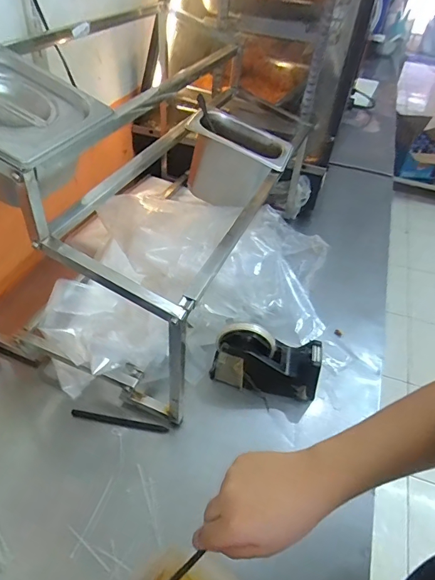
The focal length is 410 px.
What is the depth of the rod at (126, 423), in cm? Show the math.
Edge pixels: (71, 413), (169, 431)
Physical size ≈ 14.2 cm
Size in the image = √((169 - 71)² + (431 - 413)²) = 100 px
Distance = focal length · physical size / size in the image = 410 · 14.2 / 100 = 58.2 cm
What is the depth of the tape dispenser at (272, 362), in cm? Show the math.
Edge pixels: (216, 349), (319, 375)
Physical size ≈ 16.1 cm
Size in the image = √((319 - 216)² + (375 - 349)²) = 106 px
Distance = focal length · physical size / size in the image = 410 · 16.1 / 106 = 62.3 cm
